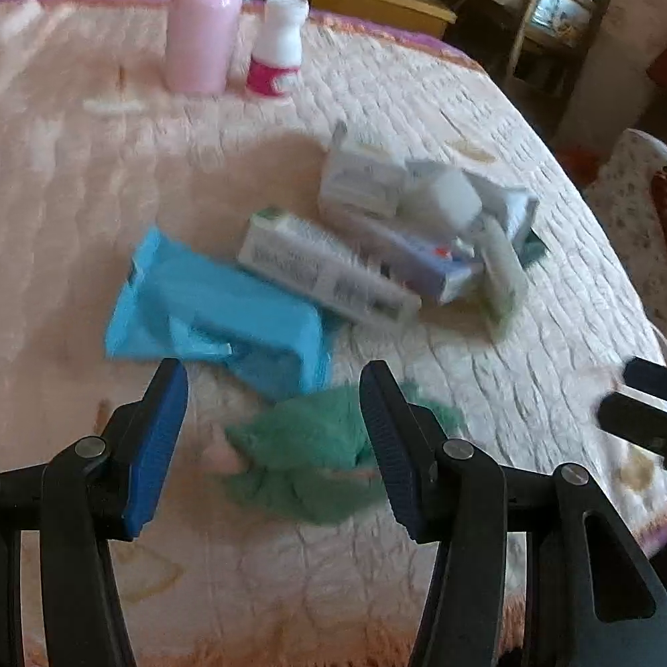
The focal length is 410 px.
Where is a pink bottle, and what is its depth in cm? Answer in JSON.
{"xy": [205, 1], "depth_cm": 29.9}
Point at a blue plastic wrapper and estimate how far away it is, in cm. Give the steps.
Position in the image: (190, 307)
Edge pixels: (122, 289), (329, 360)
Apparent size = sqrt((329 - 122)^2 + (360 - 289)^2) = 219 px
Real size ≈ 11.7 cm
Distance = focal length * real size / apparent size = 410 * 11.7 / 219 = 21.9 cm
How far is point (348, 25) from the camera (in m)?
0.618
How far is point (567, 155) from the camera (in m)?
1.174
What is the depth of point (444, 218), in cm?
23.3
